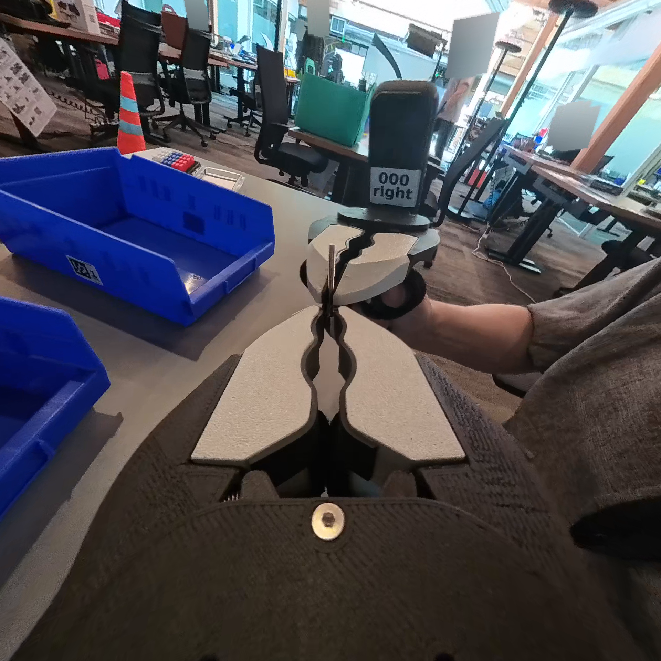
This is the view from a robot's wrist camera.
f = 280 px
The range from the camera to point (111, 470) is 222 millimeters.
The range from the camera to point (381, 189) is 228 millimeters.
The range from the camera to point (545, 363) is 321 millimeters.
